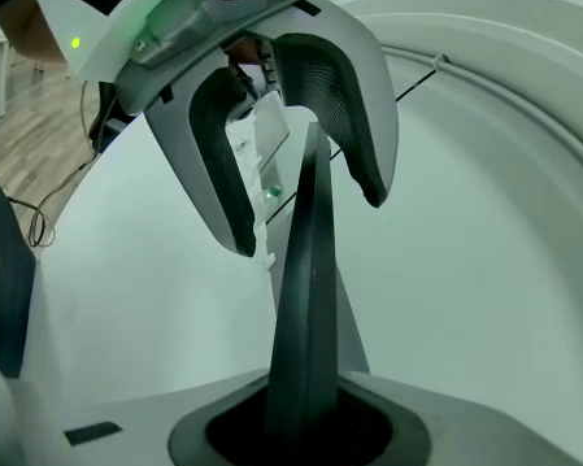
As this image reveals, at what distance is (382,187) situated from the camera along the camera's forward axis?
0.328ft

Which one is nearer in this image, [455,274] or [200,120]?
[200,120]

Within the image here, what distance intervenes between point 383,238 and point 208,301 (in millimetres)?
557

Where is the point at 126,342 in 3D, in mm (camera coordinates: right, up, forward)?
(-335, -203, 287)

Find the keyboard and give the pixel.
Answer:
(300, 325)

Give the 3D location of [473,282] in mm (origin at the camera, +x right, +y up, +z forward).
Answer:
(463, -107, 378)

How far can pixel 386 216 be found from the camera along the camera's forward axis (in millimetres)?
631

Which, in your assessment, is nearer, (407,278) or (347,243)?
(407,278)

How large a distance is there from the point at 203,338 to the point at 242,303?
0.140m

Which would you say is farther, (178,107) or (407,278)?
(407,278)

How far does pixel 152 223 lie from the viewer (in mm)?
468

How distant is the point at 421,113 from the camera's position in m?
0.662

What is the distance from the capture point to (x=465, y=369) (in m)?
0.294

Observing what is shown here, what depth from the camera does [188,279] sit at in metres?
0.448

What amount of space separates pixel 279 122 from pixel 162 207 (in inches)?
28.00

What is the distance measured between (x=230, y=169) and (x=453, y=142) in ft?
2.565

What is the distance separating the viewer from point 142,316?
0.334m

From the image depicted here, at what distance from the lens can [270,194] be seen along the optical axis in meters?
0.590
